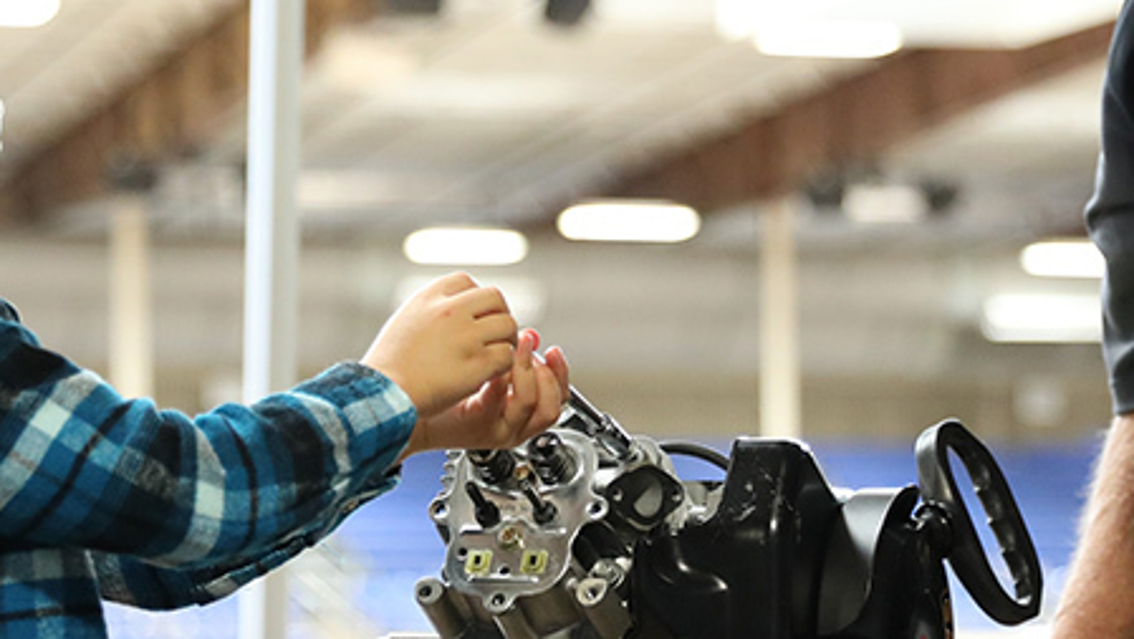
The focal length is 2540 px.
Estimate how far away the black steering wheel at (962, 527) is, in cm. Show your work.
Opposite edges: (938, 422), (1022, 623)
Physical span ≈ 13.3 cm
Apparent span = √((1022 − 938)² + (623 − 422)²) = 218 px
Depth = focal length × physical span / apparent span = 2540 × 13.3 / 218 = 155.0 cm
